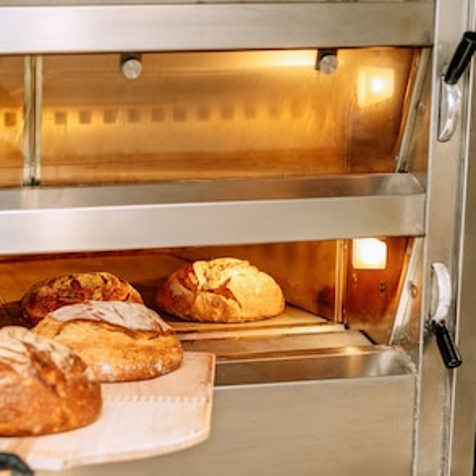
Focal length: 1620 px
1. For the oven handle at [454, 88] and the loaf of bread at [12, 389], how much farther from the camera is the first, in centimeters?
34
2. What is the depth value of the point at [295, 178], in centimeters?
252
3. distance the oven handle at [454, 88] and the loaf of bread at [12, 389]
In centimeters, please.
87
